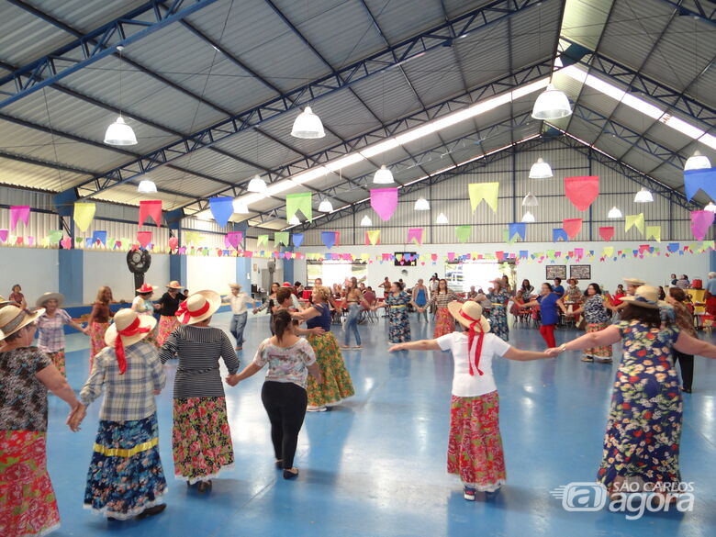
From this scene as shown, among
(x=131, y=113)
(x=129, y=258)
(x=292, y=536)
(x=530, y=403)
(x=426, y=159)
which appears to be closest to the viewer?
(x=292, y=536)

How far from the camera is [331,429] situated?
16.1ft

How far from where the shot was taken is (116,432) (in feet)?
9.70

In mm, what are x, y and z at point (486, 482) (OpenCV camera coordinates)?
(816, 1353, 3307)

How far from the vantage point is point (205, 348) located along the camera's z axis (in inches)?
134

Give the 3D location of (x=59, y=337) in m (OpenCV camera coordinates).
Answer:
(-3.30, 0.76, 5.78)

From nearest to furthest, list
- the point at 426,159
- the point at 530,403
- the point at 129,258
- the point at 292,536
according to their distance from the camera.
1. the point at 292,536
2. the point at 530,403
3. the point at 129,258
4. the point at 426,159

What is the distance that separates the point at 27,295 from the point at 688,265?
2309 centimetres

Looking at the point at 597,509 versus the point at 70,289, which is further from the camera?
the point at 70,289

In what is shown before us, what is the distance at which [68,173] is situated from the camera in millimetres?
13312

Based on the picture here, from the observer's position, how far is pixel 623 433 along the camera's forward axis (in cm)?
317

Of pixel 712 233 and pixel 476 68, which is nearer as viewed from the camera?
pixel 476 68

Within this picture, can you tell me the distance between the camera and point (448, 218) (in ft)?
77.0

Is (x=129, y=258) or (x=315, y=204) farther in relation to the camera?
(x=315, y=204)

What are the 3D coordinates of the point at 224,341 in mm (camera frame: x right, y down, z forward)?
(-893, 491, 3496)

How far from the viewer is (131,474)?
9.83ft

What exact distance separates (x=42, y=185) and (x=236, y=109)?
5.77m

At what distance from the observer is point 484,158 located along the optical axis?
23.1m

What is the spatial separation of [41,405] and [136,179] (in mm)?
12877

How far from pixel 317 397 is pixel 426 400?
1.31 meters

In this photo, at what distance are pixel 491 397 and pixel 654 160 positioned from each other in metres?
18.9

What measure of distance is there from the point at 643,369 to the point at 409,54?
9.66 m

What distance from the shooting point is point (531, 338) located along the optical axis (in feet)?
38.9
